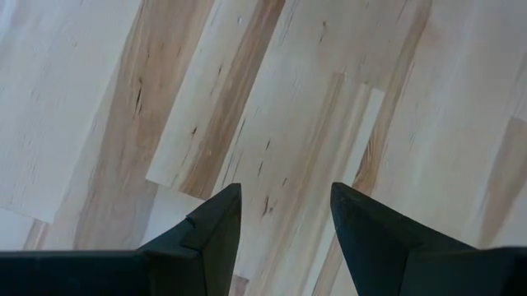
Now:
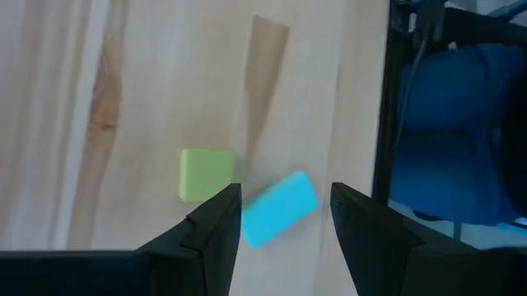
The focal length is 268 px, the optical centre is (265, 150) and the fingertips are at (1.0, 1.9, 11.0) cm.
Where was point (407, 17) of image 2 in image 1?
out of view
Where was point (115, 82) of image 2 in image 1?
[373, 172]
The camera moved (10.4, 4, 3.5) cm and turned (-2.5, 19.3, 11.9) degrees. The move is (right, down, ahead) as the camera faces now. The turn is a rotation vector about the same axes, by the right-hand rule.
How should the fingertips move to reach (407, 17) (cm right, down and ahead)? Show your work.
Match in image 1: out of view, so can't triangulate
Depth ≈ 24.8 cm
Right of the camera ≈ 13.3 cm
Down from the camera ≈ -12.5 cm
From the fingertips = (right, down, depth) - fingertips = (13.3, -12.5, 24.8) - (1.0, 1.9, 11.0) = (12.3, -14.4, 13.8) cm
Between the fingers? no
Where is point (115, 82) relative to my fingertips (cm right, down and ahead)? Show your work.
Match in image 1: (373, 172)
Lens distortion: small
Without the rotation = (373, 172) rotated by (2.5, -19.3, -11.9) degrees = (279, 147)
Disparity in x = 279 - 115 = 164 px
Pixels from centre = 279 - 265 = 14 px
Depth = (focal length × move right - pixels from centre × move ahead) / disparity = (268 × 10.4 - 14 × 3.5) / 164 = (2787.2 - 49) / 164 = 2738.2 / 164 = 16.7 cm
Right of the camera = (x - centre x) × depth / focal length = (115 - 265) × 16.7 / 268 = -9.3 cm
Down from the camera = (y - centre y) × depth / focal length = (82 - 150) × 16.7 / 268 = -4.2 cm
From the fingertips = (right, down, depth) - fingertips = (-9.3, -4.2, 16.7) - (1.0, 1.9, 11.0) = (-10.3, -6.1, 5.7) cm
Between the fingers? no
